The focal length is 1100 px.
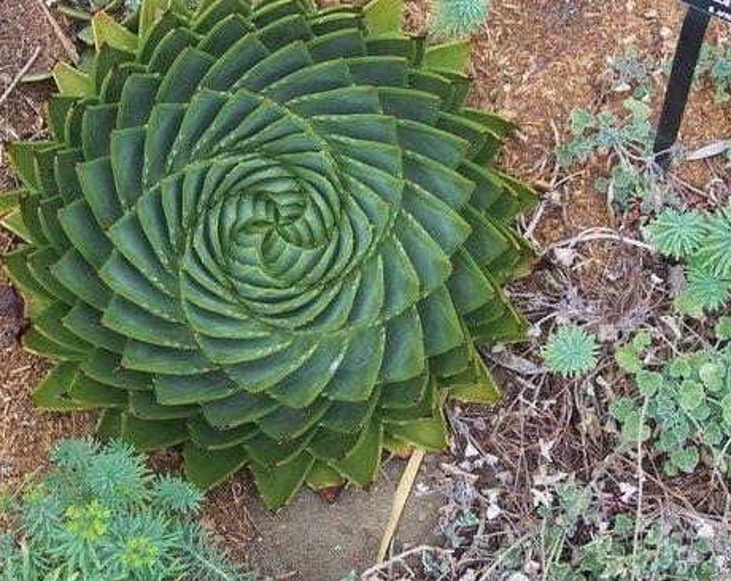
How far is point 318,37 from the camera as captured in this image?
2225 millimetres

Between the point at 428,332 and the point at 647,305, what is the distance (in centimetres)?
73

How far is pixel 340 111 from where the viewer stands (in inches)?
86.4

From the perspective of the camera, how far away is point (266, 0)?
7.59 feet

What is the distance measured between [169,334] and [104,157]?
1.18 feet

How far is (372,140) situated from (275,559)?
1051mm

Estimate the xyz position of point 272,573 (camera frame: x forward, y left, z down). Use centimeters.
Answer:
(261, 22, 66)

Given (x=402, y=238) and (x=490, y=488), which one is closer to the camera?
(x=402, y=238)

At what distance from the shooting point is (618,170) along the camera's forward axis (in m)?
2.67

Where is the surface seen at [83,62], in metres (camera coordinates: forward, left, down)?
(2.76, 0.71, -0.57)

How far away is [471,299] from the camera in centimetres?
222

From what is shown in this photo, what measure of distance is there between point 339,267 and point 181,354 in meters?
0.35

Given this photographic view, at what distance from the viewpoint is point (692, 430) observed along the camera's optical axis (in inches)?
102

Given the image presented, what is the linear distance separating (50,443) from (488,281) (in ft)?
3.55

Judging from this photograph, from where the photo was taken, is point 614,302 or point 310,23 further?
point 614,302

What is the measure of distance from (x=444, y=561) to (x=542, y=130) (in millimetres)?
1092

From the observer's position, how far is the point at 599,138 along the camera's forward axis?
268cm

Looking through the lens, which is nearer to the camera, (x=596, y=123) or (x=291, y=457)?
(x=291, y=457)

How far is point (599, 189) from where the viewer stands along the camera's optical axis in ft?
8.93

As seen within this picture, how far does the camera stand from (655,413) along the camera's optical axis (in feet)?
8.45

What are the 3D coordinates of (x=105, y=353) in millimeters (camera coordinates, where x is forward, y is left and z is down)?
(2180, 510, 123)
